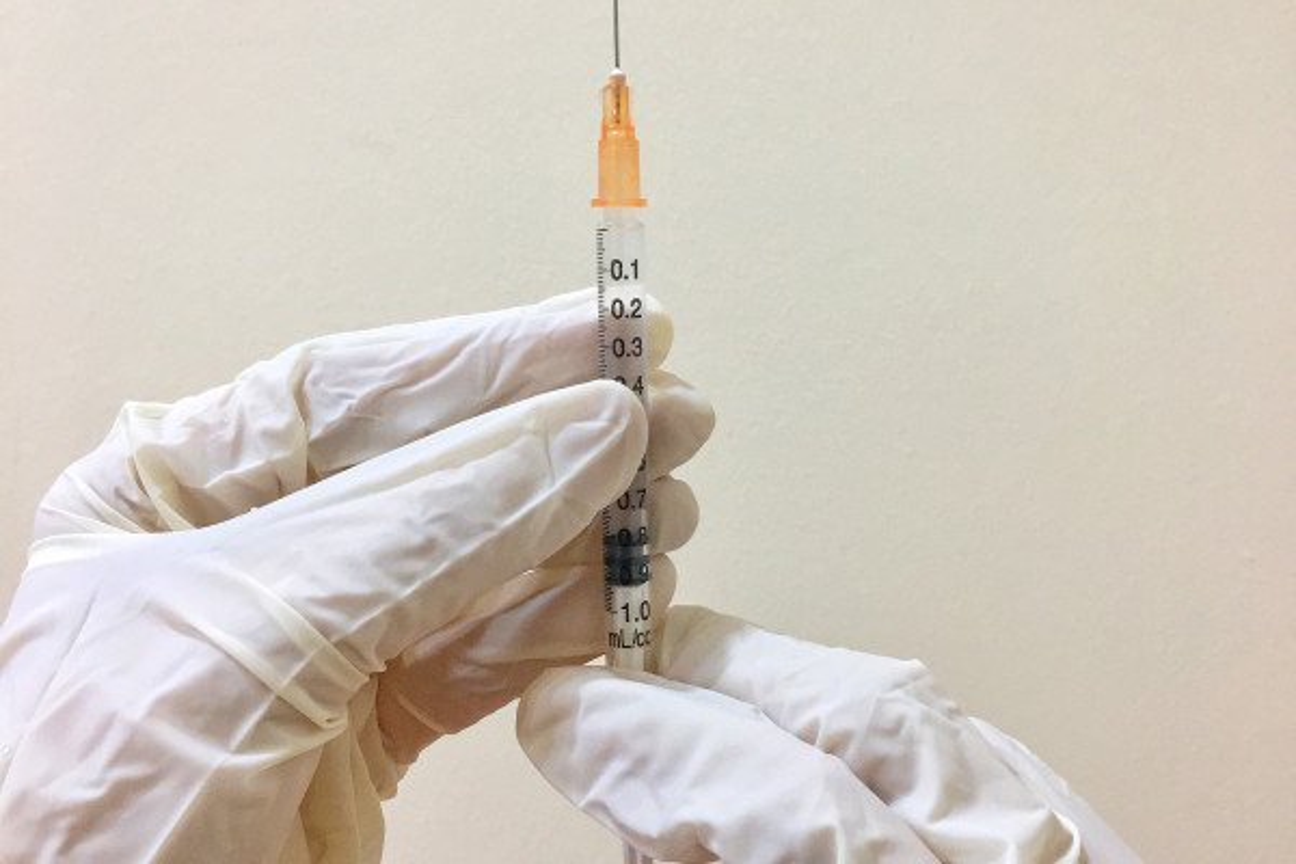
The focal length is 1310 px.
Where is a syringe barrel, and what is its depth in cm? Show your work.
Location: (633, 376)
Edges: (621, 208), (629, 666)
Size in pixels = sqrt((629 - 621)^2 + (666 - 208)^2) = 458 px
Actual size: about 6.8 cm
Distance from the camera = focal length * actual size / size in pixels = 1310 * 6.8 / 458 = 19.4 cm
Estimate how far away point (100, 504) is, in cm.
20.7
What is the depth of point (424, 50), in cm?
25.4
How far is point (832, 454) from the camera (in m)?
0.251
